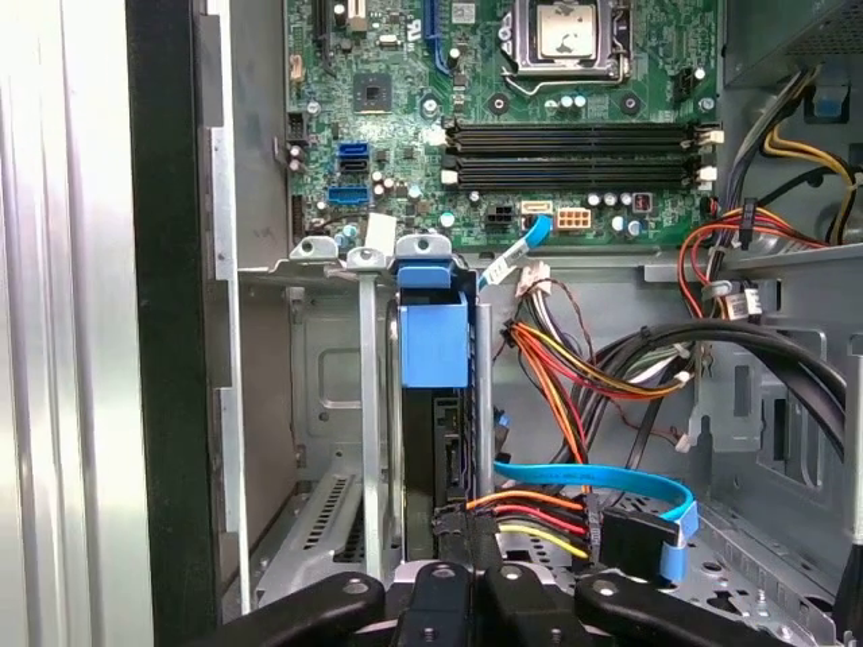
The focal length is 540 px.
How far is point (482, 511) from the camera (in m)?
0.172
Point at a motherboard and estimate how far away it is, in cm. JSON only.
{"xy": [463, 120], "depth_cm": 30.9}
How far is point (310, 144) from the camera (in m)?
0.310
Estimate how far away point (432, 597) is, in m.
0.103
